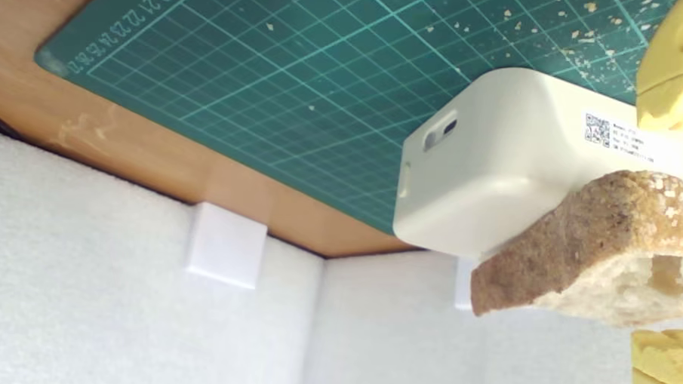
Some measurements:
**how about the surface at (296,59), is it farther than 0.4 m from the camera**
no

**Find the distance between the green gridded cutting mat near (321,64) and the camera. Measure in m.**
about 0.285 m

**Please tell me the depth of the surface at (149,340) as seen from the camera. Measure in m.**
about 0.465 m

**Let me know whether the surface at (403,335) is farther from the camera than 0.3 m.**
yes

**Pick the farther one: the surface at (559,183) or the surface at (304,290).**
the surface at (304,290)

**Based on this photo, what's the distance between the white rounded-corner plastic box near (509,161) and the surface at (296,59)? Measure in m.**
about 0.117 m

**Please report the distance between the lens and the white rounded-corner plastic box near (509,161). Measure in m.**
about 0.248 m

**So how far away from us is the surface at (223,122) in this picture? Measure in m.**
about 0.358 m

